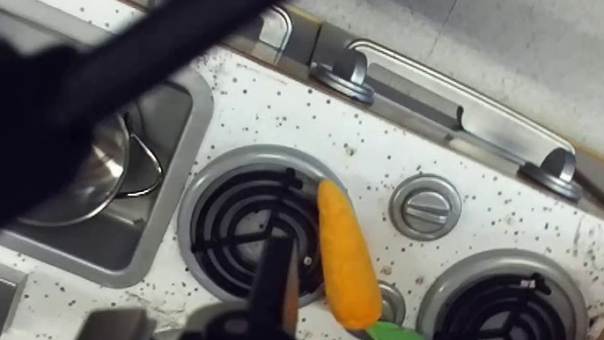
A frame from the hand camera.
the spot at (555, 274) ↔ the spot at (150, 237) distance (inches) = 12.1
the spot at (408, 123) distance from lens (inches) = 18.9
pot pixel = (104, 179)
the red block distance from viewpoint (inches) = Not found.
